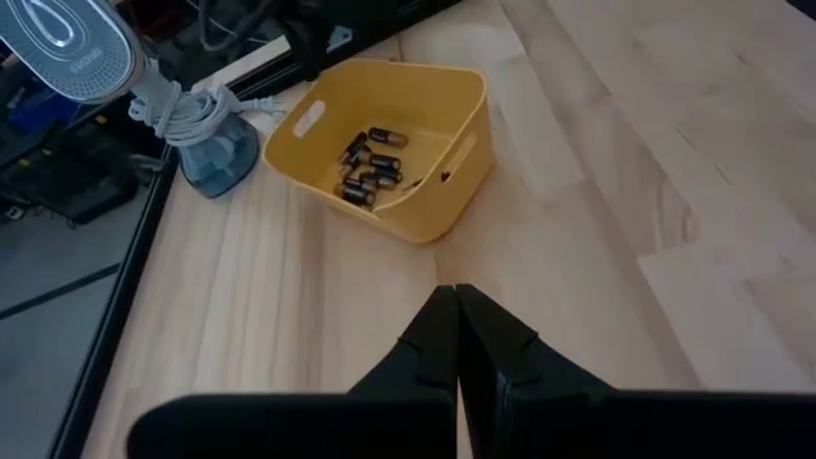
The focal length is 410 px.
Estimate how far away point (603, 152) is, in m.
0.34
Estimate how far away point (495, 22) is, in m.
0.50
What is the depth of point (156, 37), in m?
3.19
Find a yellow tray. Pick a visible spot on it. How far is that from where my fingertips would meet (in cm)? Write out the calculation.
Where the fingertips would meet: at (449, 305), depth ≈ 11.0 cm
Yellow tray: at (421, 209), depth ≈ 30.8 cm
Ahead = object depth − fingertip depth = 30.8 − 11.0 = 19.8 cm
Right of the fingertips ≈ -0.2 cm
Down from the fingertips ≈ -3.7 cm
Total distance = √(ahead² + right² + down²) = √(19.8² + (-0.2)² + (-3.7)²) = 20.1 cm
